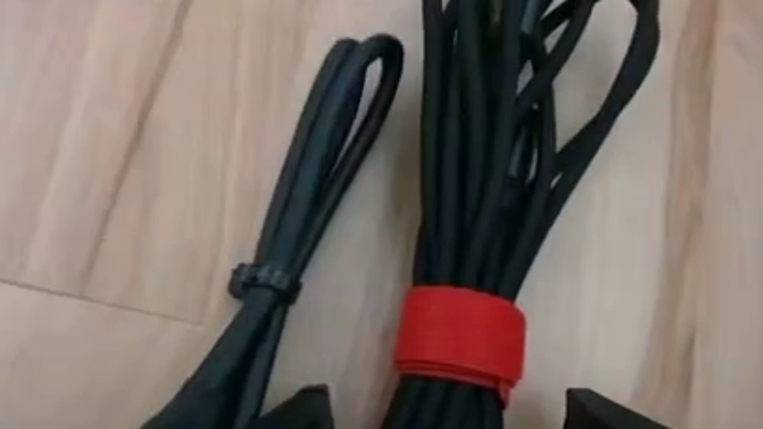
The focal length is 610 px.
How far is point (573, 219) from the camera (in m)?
0.120
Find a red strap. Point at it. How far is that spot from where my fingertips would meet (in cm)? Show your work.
Where the fingertips would meet: pixel (444, 410), depth ≈ 10.9 cm
Red strap: pixel (461, 340), depth ≈ 9.6 cm
Ahead = object depth - fingertip depth = 9.6 - 10.9 = -1.3 cm
Right of the fingertips ≈ 0.1 cm
Down from the fingertips ≈ -1.3 cm
Distance = √(ahead² + right² + down²) = √((-1.3)² + 0.1² + (-1.3)²) = 1.8 cm
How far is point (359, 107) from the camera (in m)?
0.107
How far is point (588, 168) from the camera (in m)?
0.122
